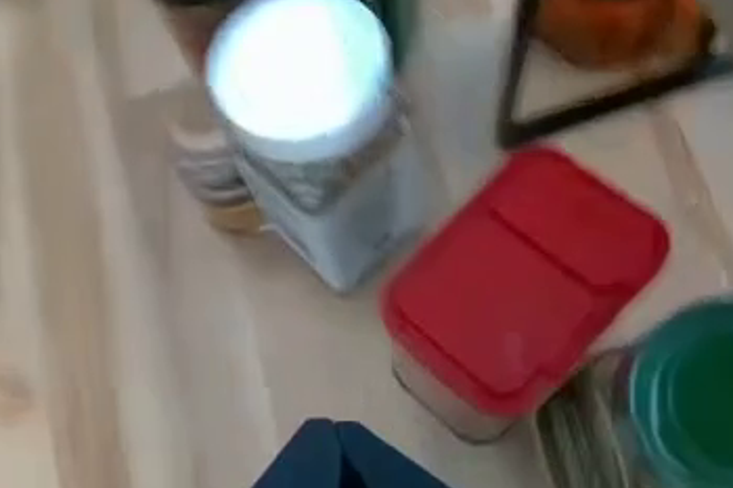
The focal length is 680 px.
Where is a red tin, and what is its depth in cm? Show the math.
Pixel: (518, 279)
Endpoints: (432, 373), (614, 188)
Apparent size = √((614 − 432)² + (373 − 188)²) = 260 px
Physical size ≈ 6.4 cm
Depth = focal length × physical size / apparent size = 680 × 6.4 / 260 = 16.7 cm
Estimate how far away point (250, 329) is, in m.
0.266
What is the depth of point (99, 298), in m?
0.284
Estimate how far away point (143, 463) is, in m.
0.260
